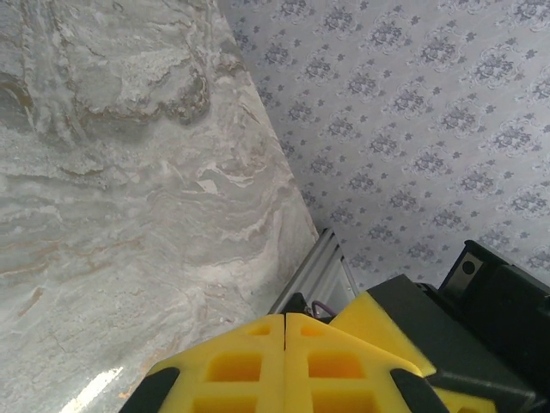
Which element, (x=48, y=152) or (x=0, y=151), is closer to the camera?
(x=0, y=151)

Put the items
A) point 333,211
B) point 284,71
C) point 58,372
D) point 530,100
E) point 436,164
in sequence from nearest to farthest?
point 58,372
point 530,100
point 436,164
point 284,71
point 333,211

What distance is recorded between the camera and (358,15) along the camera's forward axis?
1.840 ft

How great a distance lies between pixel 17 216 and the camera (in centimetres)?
26.2

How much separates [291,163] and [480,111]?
35.5 cm

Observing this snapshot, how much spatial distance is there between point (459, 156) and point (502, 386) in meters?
0.562

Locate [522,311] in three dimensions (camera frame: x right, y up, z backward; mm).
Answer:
(90, -38, -123)

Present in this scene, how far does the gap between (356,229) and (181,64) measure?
46.4cm

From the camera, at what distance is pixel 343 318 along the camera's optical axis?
116 millimetres

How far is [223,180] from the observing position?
477 mm

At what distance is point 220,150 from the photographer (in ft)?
1.597

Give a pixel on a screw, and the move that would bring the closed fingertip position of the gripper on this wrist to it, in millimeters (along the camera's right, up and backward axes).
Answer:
[468, 267], offset (84, 8, -57)

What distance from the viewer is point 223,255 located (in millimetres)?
443

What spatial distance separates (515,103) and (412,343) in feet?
1.869

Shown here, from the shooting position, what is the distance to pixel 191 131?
446mm

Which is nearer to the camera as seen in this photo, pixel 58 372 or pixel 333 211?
pixel 58 372

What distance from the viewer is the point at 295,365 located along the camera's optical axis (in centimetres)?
6.4

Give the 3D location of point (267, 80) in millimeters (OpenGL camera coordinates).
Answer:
(-23, 252, -671)
